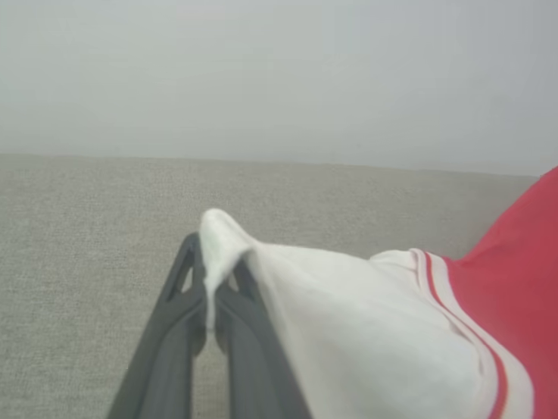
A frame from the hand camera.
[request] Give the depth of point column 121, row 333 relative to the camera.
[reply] About 210 mm.
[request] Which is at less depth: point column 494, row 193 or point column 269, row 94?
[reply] Point column 494, row 193.
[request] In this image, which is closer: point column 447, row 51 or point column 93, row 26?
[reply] Point column 93, row 26.
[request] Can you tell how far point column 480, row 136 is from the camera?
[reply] About 728 mm.
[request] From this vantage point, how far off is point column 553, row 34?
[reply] About 648 mm.
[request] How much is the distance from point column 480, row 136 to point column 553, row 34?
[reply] About 188 mm.
